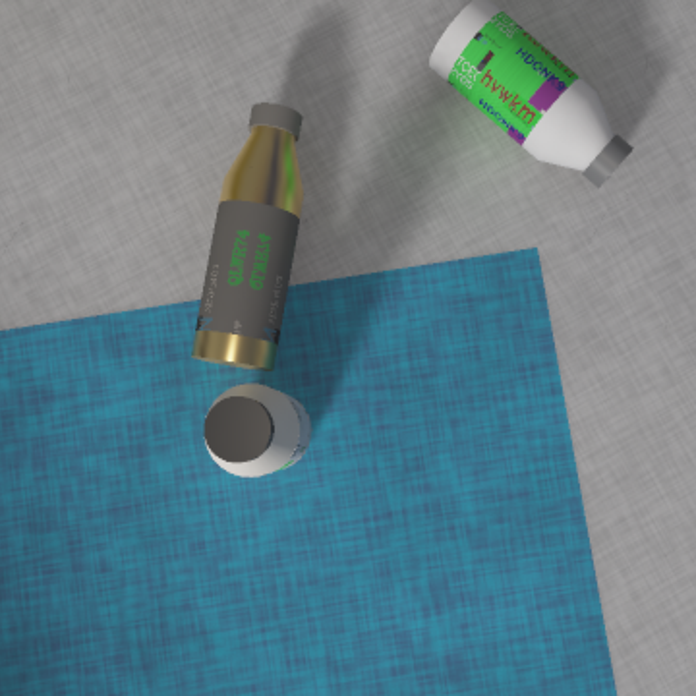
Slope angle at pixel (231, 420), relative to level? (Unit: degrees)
0°
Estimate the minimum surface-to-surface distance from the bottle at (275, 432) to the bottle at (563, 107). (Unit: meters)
0.20 m
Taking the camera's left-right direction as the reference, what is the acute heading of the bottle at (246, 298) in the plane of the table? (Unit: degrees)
81°
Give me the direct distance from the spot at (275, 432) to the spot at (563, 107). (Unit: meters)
0.24 m
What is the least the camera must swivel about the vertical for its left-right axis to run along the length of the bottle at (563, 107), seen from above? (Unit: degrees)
42°
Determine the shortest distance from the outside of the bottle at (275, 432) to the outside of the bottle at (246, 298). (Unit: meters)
0.01 m
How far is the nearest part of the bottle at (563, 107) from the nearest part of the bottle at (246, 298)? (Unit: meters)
0.08 m
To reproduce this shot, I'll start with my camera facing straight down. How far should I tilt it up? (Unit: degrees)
6°
